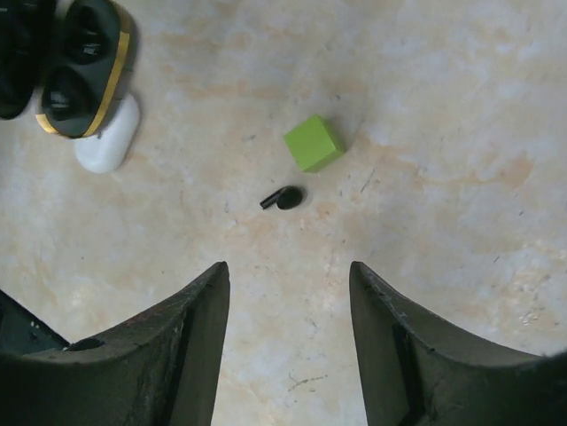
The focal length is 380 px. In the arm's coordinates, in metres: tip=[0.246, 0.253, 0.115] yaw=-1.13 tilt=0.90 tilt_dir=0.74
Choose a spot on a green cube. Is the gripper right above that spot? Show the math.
Green cube: at (316, 146)
Going straight down, the gripper lands at: (347, 244)
Offset right in the picture ≈ -0.012 m
Offset up in the picture ≈ 0.059 m
Picture right, in the arm's axes = (cos(yaw), sin(yaw)) = (cos(-1.13), sin(-1.13)) = (0.427, -0.904)
Picture up, in the arm's axes = (-sin(yaw), cos(yaw)) = (0.904, 0.427)
Move = offset right × picture right + offset up × picture up = -0.012 × (0.427, -0.904) + 0.059 × (0.904, 0.427) = (0.048, 0.036) m
Goal = tip + move = (0.246, 0.253) + (0.048, 0.036) = (0.294, 0.289) m
Distance to move = √(0.048² + 0.036²) = 0.060 m
Lined up (within 0.02 m)? 0.060 ≥ 0.02, so no
